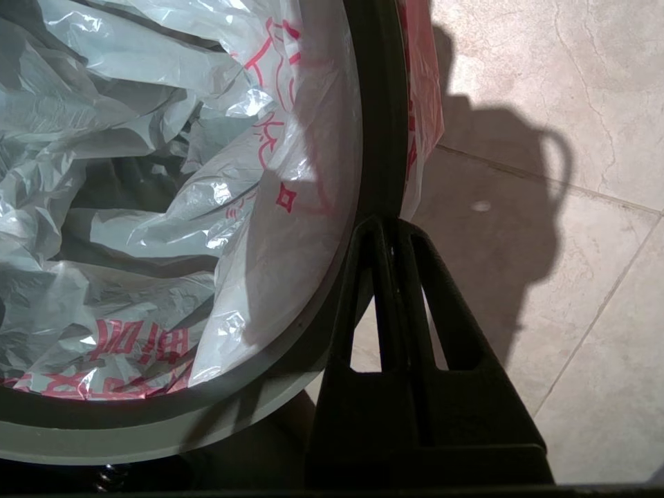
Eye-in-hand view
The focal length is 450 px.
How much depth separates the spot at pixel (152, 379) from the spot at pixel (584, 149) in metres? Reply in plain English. 0.174 m more distance.
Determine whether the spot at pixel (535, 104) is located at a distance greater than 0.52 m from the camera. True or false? false
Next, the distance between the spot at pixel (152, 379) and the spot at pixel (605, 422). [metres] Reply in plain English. My estimate is 0.511 m.
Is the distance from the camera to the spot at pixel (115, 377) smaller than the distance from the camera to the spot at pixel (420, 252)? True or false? false
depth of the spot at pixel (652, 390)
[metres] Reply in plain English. 0.460 m or so.
